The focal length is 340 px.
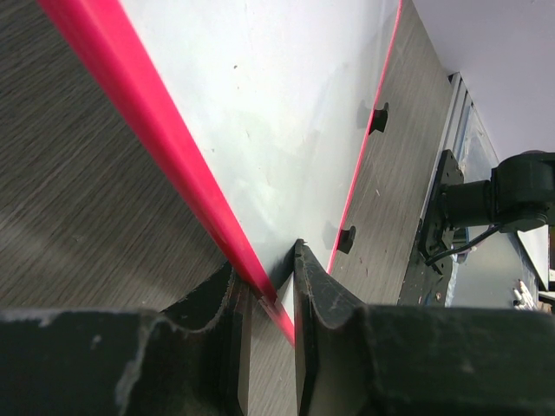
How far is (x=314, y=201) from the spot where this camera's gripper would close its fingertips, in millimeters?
50

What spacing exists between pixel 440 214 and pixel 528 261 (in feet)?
1.709

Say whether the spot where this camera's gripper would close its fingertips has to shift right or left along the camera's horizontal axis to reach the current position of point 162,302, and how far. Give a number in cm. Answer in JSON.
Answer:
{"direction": "left", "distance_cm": 6.7}

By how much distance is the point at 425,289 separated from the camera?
1.443 ft

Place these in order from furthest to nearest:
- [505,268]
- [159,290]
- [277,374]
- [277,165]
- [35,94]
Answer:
[505,268] → [277,374] → [159,290] → [35,94] → [277,165]

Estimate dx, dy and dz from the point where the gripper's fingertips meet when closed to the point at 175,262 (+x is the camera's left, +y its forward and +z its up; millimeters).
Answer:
(62, 66, -15)

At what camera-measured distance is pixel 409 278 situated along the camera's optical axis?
0.419 meters

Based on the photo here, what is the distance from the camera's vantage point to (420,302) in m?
0.425

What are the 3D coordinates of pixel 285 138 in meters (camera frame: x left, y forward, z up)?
(-0.003, 0.129, 0.027)

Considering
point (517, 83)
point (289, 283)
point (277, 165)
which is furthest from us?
point (517, 83)

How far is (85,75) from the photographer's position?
192 mm

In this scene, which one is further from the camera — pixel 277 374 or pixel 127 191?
pixel 277 374

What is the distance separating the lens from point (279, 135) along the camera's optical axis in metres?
0.123

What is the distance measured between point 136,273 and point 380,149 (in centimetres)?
31.5

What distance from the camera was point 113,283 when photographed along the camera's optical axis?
189 millimetres

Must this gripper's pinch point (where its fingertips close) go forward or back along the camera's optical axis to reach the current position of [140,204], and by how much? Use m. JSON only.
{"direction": "forward", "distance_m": 0.056}

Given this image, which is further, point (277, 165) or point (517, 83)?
point (517, 83)

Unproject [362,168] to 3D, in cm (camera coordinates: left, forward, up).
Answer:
(-9.4, 38.0, 4.6)

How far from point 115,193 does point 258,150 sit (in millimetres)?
126

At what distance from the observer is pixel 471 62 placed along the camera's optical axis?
0.616 m

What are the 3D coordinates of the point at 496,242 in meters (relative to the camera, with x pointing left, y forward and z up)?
(-0.436, 0.674, -0.065)

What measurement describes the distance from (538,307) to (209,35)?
99.0 centimetres

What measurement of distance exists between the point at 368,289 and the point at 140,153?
0.853 feet

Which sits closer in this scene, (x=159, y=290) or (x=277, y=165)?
(x=277, y=165)

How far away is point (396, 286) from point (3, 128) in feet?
1.250

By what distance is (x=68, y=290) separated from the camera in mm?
174

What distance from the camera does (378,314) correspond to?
0.040 metres
